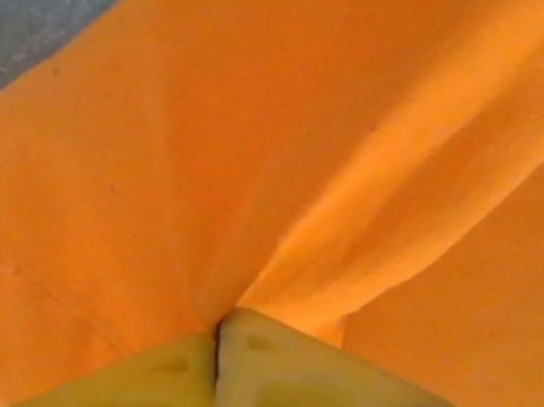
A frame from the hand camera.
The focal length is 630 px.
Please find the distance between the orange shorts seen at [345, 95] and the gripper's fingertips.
0.049m

